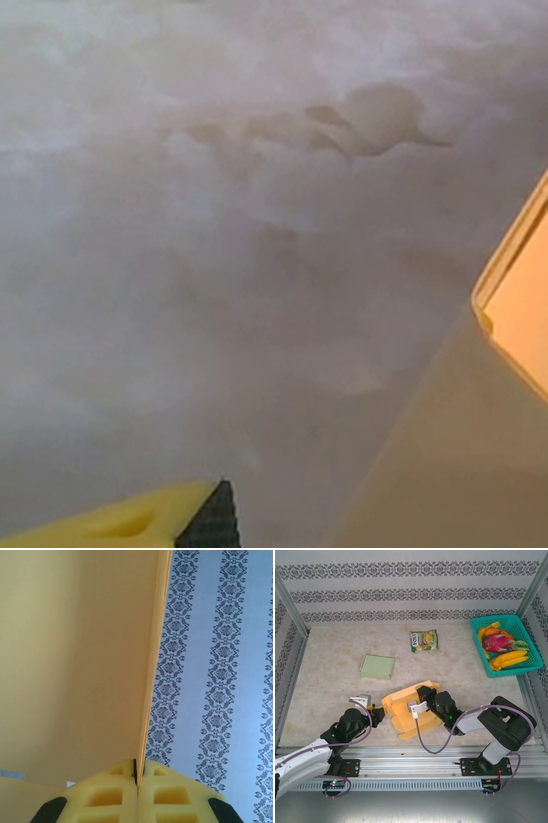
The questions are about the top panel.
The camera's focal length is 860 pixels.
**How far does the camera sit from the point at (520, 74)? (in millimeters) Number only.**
284

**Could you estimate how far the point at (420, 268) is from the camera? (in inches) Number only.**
9.0

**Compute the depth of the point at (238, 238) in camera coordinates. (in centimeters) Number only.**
22.1

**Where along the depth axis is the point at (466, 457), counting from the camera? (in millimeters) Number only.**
130

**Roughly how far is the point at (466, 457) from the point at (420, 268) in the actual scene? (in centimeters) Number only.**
10.4

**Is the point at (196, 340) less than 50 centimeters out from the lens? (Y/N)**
Y

